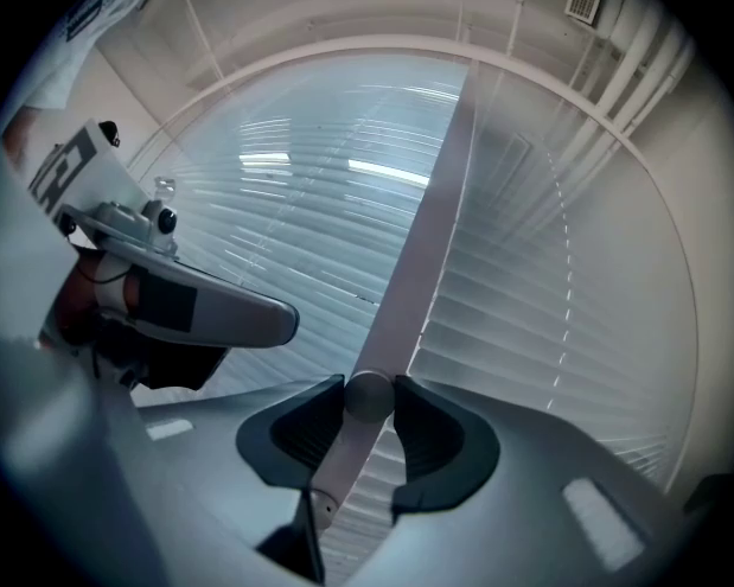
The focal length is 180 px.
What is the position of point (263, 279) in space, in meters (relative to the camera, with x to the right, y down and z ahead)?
(-0.111, -0.015, 0.177)

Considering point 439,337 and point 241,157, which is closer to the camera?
point 439,337

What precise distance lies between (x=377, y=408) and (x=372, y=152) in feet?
0.932

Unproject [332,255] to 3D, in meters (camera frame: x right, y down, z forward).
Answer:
(-0.034, -0.038, 0.173)

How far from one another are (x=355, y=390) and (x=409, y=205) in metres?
0.180

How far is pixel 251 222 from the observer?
199mm

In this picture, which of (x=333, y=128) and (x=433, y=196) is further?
(x=333, y=128)

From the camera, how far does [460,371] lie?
13.6 centimetres

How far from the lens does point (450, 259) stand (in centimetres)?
15.5

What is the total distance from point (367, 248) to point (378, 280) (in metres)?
0.035

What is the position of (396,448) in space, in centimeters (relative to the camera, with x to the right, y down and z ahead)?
(2.4, 12.8, 12.0)

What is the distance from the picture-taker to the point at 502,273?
0.147 metres

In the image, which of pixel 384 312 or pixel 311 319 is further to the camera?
pixel 311 319

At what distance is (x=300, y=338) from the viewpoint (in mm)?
157

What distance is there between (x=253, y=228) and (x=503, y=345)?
0.300 m

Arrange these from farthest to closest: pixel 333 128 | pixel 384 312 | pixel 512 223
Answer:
pixel 333 128 → pixel 512 223 → pixel 384 312

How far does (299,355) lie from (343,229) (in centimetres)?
13.1

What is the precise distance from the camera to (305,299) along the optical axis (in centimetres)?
16.5

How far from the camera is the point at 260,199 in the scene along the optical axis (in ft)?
0.679

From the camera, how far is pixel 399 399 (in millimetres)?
96

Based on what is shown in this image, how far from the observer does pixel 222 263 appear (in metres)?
0.191

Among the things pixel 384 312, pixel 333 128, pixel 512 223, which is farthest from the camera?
pixel 333 128

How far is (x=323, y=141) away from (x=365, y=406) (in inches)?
13.29
